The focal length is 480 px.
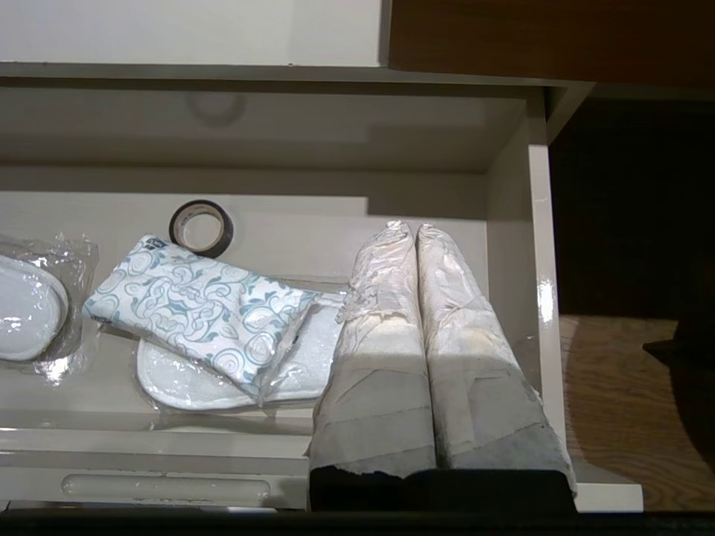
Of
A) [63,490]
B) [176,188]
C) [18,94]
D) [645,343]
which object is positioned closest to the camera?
[63,490]

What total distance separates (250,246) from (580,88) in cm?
35.2

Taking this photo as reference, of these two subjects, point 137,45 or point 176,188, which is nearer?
point 137,45

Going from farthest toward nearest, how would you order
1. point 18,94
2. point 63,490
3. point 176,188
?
point 176,188, point 18,94, point 63,490

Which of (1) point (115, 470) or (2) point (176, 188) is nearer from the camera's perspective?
(1) point (115, 470)

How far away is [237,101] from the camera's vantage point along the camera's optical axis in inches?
15.82

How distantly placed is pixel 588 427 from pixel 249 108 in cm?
83.8

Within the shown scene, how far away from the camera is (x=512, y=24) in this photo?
31.3cm

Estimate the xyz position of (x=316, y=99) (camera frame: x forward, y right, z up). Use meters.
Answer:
(0.394, -0.034, 0.139)

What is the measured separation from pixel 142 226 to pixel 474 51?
39.6 centimetres

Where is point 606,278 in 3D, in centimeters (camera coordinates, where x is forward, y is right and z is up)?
(95.2, 50.8, -2.1)

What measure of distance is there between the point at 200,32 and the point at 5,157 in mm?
340

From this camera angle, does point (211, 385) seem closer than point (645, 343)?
Yes

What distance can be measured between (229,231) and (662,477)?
0.91m

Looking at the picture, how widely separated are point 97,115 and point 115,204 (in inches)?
5.31

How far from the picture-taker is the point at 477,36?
0.32 metres

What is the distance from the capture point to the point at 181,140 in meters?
0.48

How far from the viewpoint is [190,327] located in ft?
1.35

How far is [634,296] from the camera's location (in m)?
0.94

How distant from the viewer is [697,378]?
3.001 feet

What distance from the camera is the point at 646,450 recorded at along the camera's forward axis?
880 mm

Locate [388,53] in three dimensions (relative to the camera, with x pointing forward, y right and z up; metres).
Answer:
(0.340, 0.022, 0.153)

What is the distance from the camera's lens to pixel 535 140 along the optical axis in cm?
38.5
